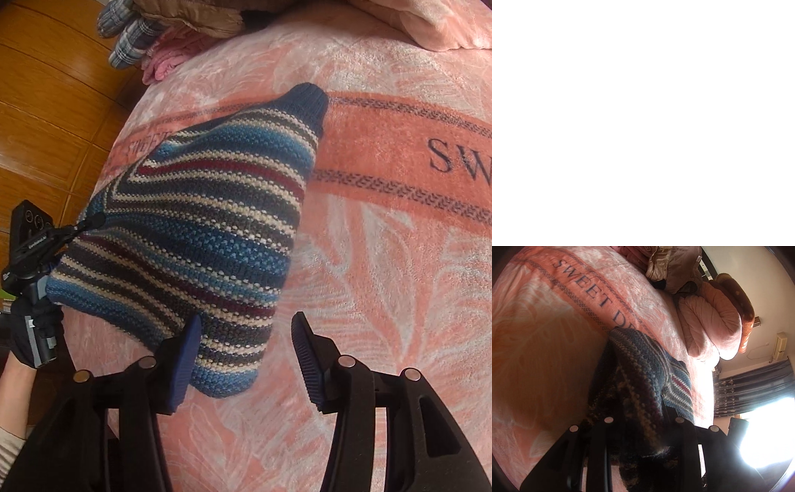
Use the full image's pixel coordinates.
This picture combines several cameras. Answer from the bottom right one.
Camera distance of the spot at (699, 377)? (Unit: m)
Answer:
0.659 metres
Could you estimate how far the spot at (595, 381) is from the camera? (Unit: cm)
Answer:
15.9 centimetres
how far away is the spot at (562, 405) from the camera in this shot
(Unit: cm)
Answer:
12.2 centimetres
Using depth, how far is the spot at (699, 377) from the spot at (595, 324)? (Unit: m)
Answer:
0.648 metres
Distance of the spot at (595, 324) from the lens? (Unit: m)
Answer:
0.186 metres
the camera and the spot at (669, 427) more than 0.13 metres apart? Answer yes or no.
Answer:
No
